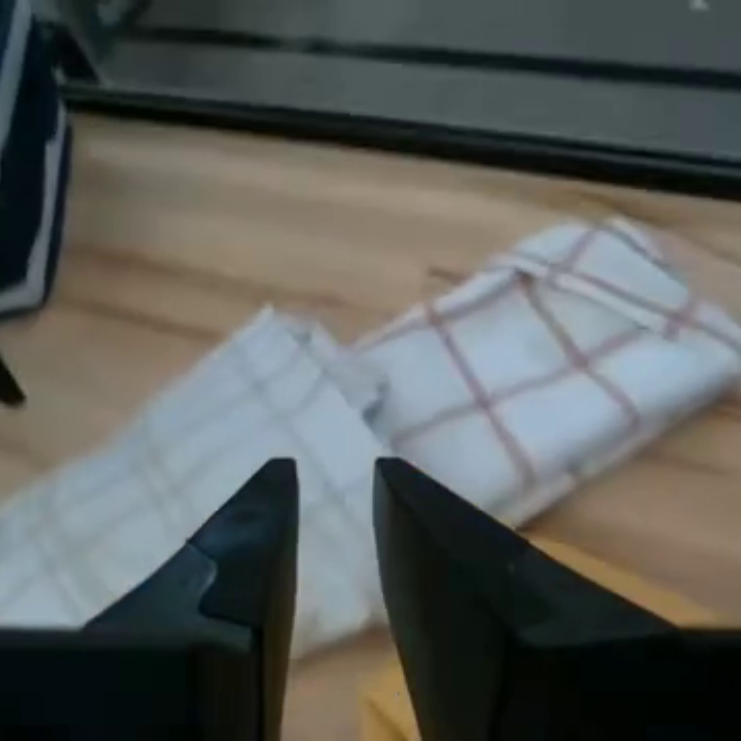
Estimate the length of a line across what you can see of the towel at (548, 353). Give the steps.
Real span ≈ 13.2 cm
Opposite edges: (490, 263), (618, 462)
Apparent span = √((618 - 490)² + (462 - 263)²) = 237 px
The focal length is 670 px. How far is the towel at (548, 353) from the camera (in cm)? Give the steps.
Distance = focal length × real span / apparent span = 670 × 13.2 / 237 = 37.3 cm
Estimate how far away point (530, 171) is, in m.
0.467
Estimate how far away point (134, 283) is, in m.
0.497
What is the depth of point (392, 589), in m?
0.096
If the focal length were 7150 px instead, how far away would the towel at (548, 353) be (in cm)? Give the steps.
Distance = focal length × real span / apparent span = 7150 × 13.2 / 237 = 398.2 cm
